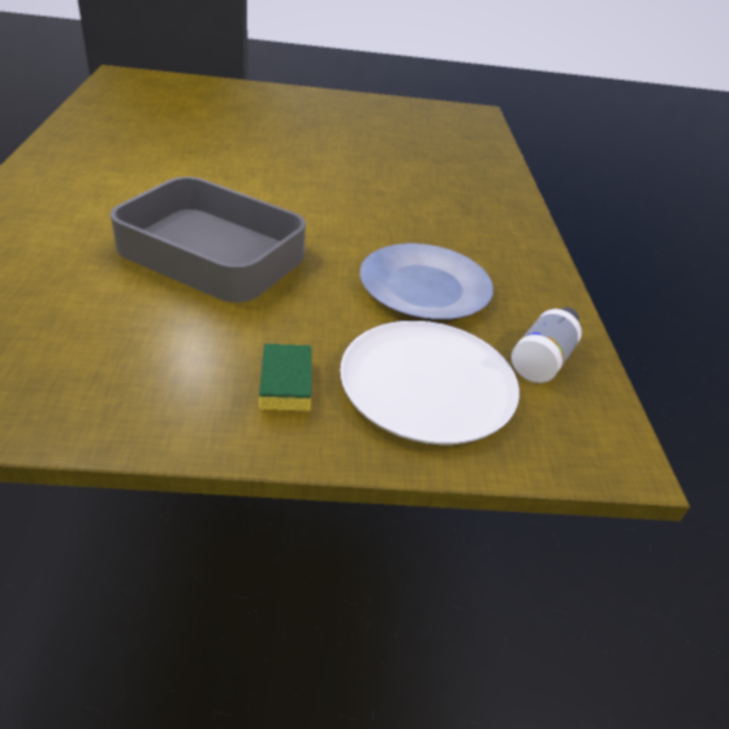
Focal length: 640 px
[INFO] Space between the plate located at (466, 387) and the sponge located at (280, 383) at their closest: 36 millimetres
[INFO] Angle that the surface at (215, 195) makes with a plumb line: 0 deg
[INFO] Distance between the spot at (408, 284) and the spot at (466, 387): 234 millimetres
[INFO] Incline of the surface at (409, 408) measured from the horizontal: 0 deg
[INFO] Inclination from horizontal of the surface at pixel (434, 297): 0 deg
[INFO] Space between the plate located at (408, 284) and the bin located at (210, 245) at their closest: 95 millimetres
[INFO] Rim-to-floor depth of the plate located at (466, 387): 13 millimetres
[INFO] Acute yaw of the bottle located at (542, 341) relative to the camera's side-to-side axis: 56 deg
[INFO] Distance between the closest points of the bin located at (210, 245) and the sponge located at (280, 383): 129 millimetres
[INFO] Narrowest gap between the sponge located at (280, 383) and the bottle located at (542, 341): 261 millimetres
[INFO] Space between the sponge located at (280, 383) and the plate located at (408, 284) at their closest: 153 millimetres
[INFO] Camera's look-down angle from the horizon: 40 deg
